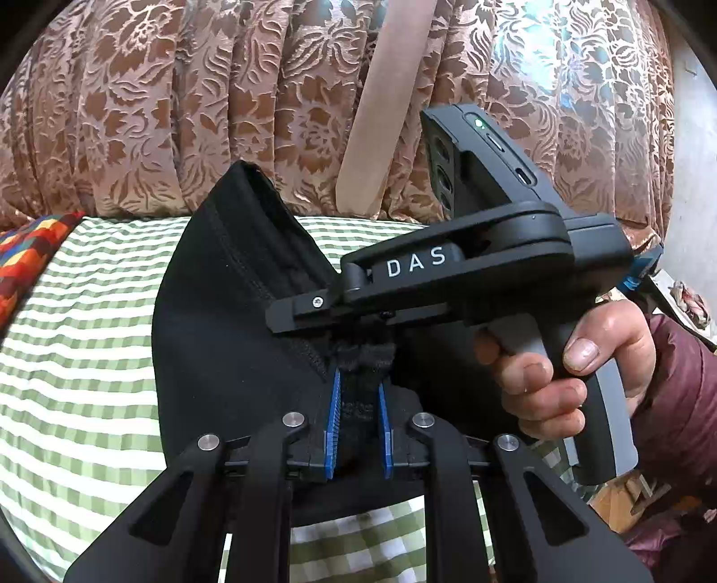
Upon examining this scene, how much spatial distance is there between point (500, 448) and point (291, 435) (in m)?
0.059

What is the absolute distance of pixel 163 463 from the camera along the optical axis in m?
0.131

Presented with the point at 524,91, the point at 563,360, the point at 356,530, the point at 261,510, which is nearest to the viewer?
the point at 261,510

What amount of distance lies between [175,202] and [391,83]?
17.28 inches

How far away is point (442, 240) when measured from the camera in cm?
7.3

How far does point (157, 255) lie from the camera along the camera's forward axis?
0.326m

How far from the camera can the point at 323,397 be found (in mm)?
88

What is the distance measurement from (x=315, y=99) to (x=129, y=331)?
418 millimetres

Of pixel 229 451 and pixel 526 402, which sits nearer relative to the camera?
pixel 229 451

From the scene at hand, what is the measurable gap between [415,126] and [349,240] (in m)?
0.251

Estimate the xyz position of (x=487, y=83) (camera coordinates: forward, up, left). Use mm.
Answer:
(367, 419, -249)

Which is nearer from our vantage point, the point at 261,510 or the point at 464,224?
the point at 261,510

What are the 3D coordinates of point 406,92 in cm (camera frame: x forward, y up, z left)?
(36.7, 35.1, -8.0)

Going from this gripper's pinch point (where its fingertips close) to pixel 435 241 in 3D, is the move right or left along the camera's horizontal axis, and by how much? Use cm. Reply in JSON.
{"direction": "right", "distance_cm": 2.1}

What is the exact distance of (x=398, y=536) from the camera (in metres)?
0.131

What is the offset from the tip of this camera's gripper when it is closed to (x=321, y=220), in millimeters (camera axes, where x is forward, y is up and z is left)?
(367, 182, 70)

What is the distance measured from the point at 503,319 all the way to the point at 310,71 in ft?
1.442

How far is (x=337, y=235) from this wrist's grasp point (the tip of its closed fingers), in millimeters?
360

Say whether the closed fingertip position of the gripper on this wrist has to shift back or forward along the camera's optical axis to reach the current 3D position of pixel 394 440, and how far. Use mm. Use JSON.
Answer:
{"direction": "back", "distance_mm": 60}

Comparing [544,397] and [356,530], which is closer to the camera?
[544,397]

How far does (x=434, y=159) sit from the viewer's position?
5.73 inches

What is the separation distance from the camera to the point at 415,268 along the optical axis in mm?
74

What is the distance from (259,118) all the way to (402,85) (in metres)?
0.241

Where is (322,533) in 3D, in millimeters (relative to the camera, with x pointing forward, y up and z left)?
(126, -146, 23)

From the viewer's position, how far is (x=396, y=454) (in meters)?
0.065

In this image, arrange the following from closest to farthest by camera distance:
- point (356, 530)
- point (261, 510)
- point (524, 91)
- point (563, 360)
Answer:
point (261, 510), point (563, 360), point (356, 530), point (524, 91)

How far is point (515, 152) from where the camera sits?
0.096 meters
